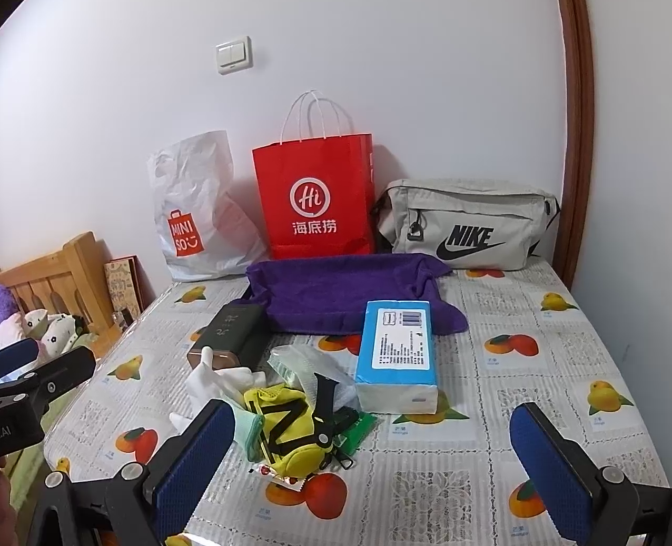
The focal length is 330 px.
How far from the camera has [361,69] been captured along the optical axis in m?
0.632

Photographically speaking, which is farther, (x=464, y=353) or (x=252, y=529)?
(x=464, y=353)

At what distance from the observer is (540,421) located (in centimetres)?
7.8

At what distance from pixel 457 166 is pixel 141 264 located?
99.9 centimetres

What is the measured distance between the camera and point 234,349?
1.313 feet

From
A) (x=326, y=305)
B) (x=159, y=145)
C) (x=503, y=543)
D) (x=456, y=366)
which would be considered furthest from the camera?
(x=159, y=145)

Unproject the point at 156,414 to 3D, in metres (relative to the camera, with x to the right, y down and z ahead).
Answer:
(-0.261, 0.188, 0.377)

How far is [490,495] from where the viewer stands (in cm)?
23.4

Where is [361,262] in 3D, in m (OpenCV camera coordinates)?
(0.051, -0.022, 0.662)

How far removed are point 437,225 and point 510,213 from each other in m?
0.158

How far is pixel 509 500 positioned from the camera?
22.2 centimetres

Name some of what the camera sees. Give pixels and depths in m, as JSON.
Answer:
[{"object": "purple towel", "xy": [334, 288], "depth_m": 0.623}, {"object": "yellow pouch", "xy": [293, 425], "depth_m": 0.316}, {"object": "white glove", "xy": [210, 381], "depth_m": 0.326}, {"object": "blue tissue pack", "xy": [397, 351], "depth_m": 0.363}]

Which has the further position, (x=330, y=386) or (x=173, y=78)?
(x=173, y=78)

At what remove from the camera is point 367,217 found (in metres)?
0.661

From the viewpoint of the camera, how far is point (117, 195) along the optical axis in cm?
86.1

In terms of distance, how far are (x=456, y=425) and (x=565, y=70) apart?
0.817 metres

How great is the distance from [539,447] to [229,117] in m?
0.854

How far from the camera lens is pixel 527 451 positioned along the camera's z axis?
0.079m
